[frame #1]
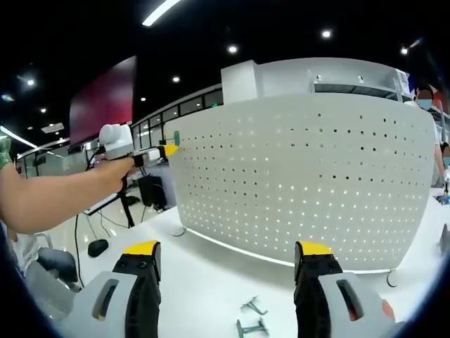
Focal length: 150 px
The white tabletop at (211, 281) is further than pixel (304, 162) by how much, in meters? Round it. 0.04 m
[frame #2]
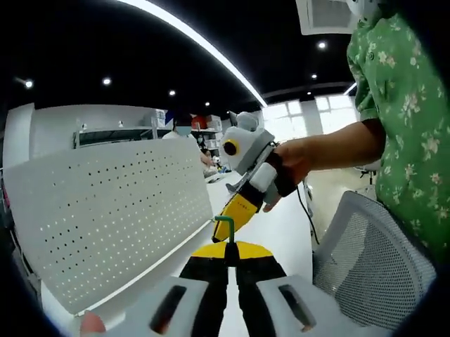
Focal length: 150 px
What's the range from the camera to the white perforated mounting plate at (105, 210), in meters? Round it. 0.26 m
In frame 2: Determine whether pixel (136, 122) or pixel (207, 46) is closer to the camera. pixel (207, 46)
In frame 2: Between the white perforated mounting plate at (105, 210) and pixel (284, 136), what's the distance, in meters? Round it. 5.77 m
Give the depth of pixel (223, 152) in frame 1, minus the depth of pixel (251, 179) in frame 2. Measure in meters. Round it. 0.16 m
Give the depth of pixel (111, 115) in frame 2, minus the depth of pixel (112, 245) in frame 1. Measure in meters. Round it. 1.75 m
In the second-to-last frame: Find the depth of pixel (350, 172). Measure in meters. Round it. 0.19 m
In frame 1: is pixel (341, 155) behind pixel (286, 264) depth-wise no
